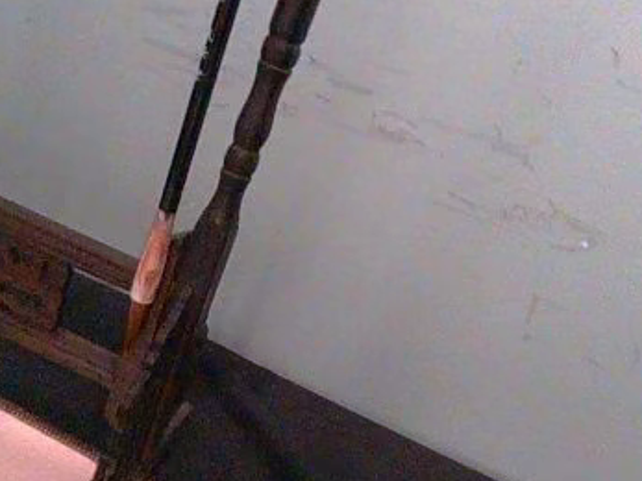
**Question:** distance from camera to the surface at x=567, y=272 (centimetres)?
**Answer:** 40

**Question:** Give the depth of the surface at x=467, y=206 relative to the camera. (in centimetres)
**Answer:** 40

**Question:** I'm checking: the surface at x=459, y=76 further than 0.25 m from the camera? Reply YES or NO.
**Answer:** YES

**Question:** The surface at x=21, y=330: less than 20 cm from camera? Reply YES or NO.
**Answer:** NO

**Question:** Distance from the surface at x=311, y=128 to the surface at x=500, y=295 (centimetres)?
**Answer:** 14

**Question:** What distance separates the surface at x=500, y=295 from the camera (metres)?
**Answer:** 0.41

